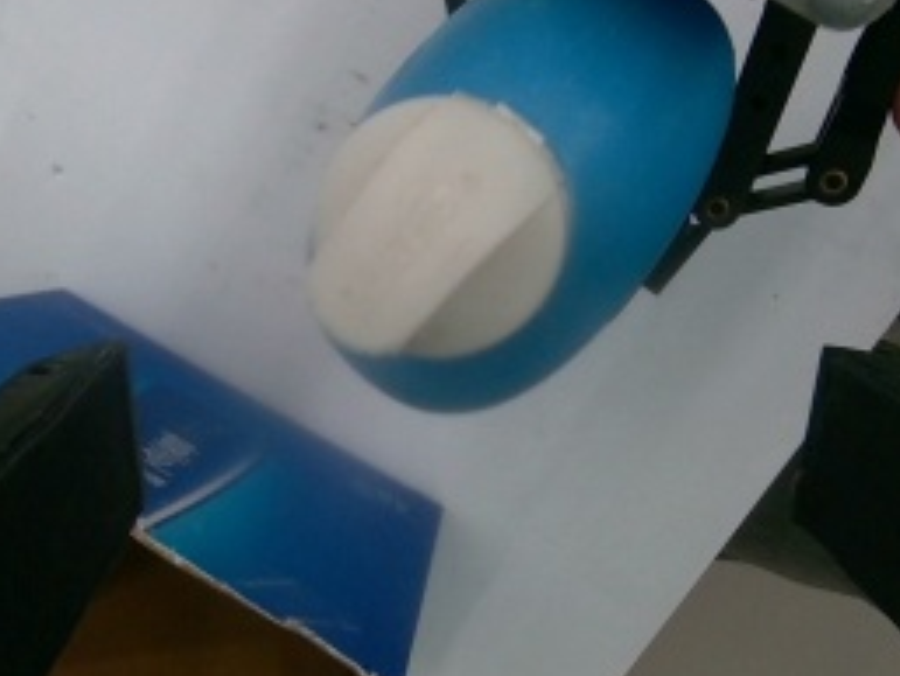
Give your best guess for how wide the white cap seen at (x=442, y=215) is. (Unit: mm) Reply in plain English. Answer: Width-wise, the white cap seen at (x=442, y=215) comes in at 30 millimeters.
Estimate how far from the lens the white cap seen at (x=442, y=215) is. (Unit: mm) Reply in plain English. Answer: In this image, the depth of the white cap seen at (x=442, y=215) is roughly 89 millimeters.
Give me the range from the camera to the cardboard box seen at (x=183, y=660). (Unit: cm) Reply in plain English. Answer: Relative to the camera, the cardboard box seen at (x=183, y=660) sits at a depth of 35.0 centimeters.
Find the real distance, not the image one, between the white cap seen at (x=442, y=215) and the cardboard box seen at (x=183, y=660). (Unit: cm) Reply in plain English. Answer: From the white cap seen at (x=442, y=215) to the cardboard box seen at (x=183, y=660) it is 32.7 centimeters.
